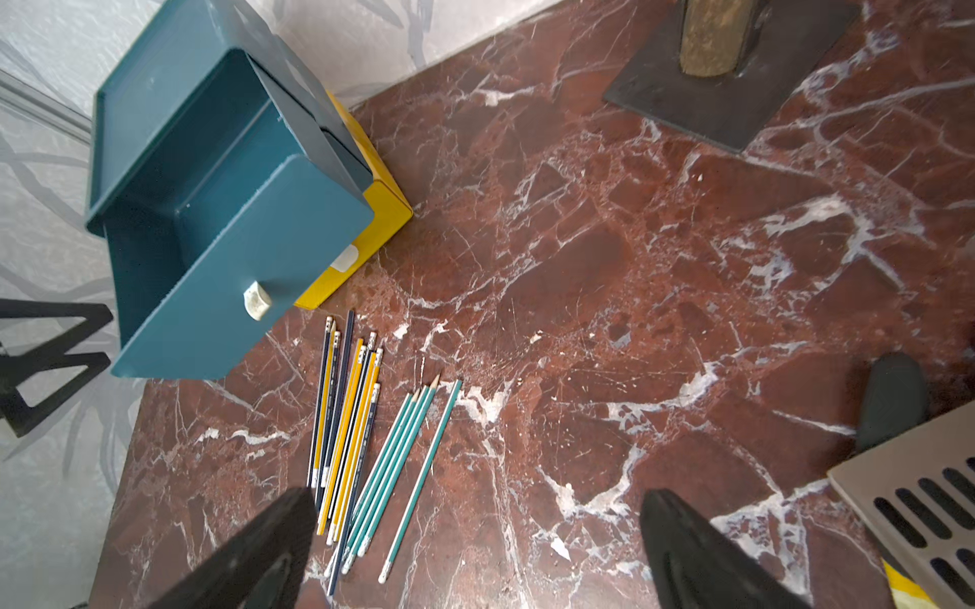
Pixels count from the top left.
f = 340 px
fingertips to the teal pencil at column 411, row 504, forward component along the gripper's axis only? Close to 6.0 inches.
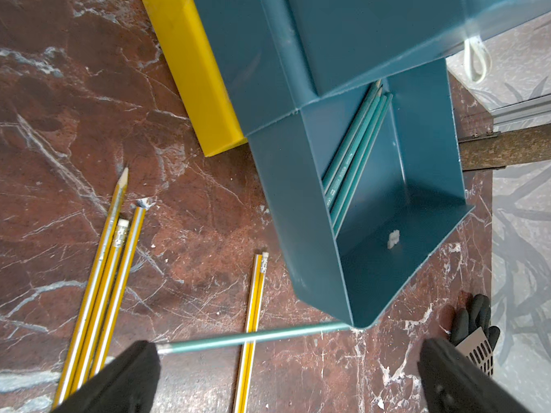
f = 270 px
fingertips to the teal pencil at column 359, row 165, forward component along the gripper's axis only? Close to 6.8 inches.
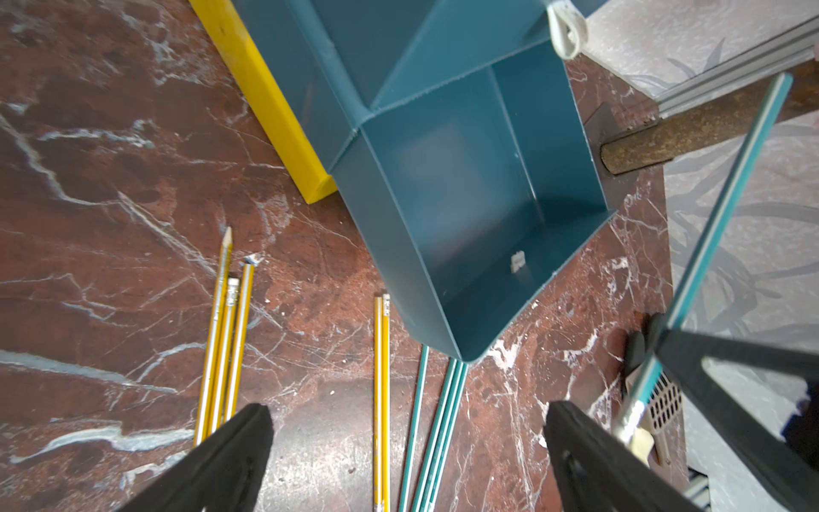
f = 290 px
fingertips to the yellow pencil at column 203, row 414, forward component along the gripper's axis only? Close to 2.8 inches.
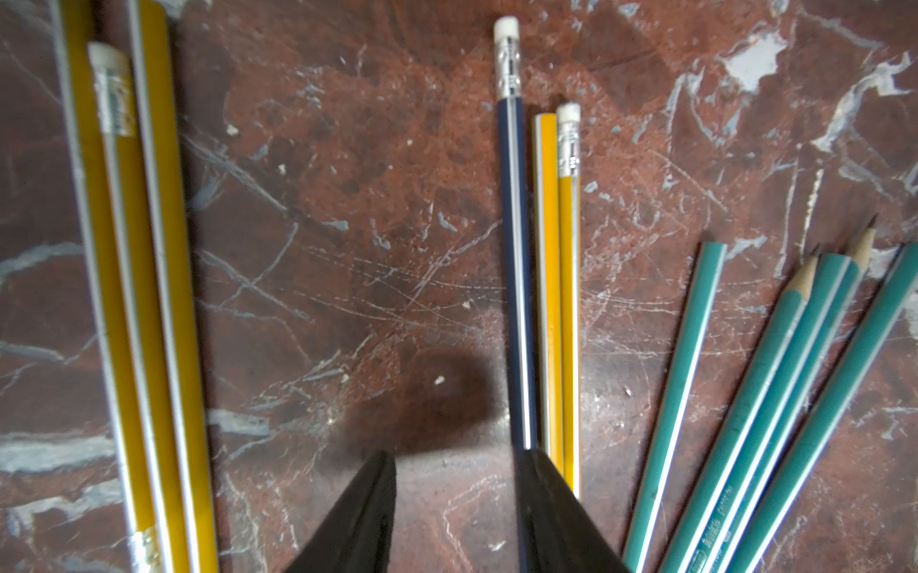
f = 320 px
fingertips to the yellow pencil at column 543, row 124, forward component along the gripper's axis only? Close to 1.6 inches.
